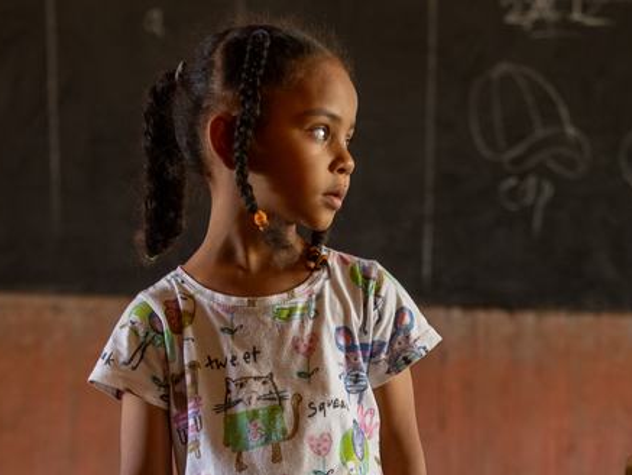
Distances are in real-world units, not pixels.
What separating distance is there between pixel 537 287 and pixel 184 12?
46.0 inches

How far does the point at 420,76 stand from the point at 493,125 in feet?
0.75

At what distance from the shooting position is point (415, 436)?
7.13 feet

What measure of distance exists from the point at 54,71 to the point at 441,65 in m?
1.03

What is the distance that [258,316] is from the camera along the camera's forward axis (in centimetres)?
205

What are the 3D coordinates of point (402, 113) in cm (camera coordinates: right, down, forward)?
(22, -32, 477)

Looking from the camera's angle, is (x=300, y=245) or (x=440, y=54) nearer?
(x=300, y=245)

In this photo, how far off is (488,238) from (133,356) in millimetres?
2776

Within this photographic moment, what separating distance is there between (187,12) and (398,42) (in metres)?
0.56

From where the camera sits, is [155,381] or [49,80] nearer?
[155,381]

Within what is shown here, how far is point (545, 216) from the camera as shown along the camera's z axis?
4.73m

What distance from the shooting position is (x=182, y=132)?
7.34ft

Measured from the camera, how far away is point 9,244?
16.1 feet

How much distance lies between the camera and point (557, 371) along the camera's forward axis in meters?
4.74

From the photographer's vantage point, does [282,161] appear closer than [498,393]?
Yes

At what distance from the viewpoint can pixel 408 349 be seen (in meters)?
2.12

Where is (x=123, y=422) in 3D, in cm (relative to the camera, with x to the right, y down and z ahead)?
(-22, 21, 210)

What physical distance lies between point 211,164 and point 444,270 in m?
2.63

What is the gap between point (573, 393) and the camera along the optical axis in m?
4.74

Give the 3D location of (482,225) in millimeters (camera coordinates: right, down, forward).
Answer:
(428, -32, 4746)

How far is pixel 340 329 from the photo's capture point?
6.80 feet
